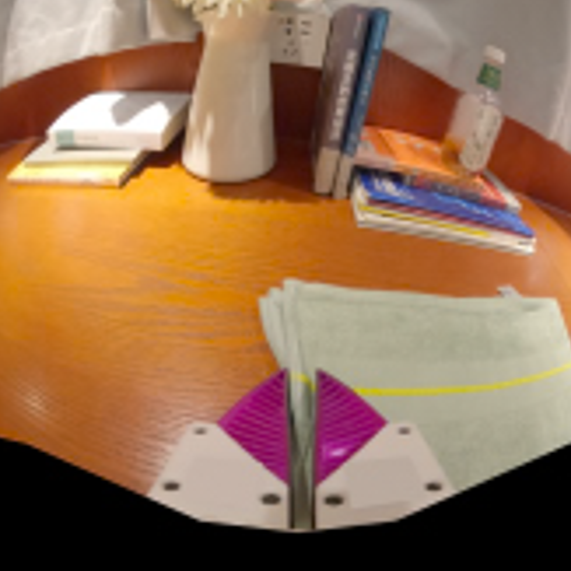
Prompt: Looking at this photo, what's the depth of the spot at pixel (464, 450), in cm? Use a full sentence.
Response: From where the picture was taken, the spot at pixel (464, 450) is about 17.2 cm away.

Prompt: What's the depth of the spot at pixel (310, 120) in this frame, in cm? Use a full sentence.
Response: Looking through the camera, the spot at pixel (310, 120) is about 45.8 cm away.

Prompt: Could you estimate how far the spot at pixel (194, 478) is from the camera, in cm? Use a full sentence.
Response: The spot at pixel (194, 478) sits 7.4 cm from the camera.

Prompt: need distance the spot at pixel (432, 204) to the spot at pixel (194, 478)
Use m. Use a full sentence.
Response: The Euclidean distance from the spot at pixel (432, 204) to the spot at pixel (194, 478) measures 0.377 m.

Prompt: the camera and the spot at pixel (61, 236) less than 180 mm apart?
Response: no

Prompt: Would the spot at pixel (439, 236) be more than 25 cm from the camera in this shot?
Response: yes

